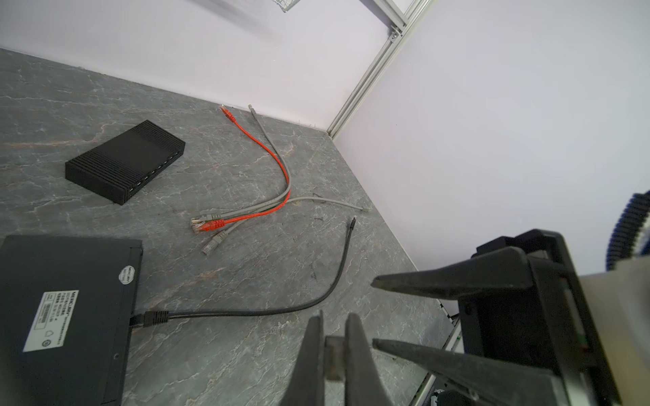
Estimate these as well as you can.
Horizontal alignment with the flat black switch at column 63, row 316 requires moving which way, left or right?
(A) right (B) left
(B)

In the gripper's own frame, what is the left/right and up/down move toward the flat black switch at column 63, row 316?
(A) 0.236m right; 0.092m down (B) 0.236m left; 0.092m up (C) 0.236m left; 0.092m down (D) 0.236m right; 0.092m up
(C)

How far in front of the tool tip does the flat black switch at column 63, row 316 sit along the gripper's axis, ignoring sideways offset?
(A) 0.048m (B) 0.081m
(B)

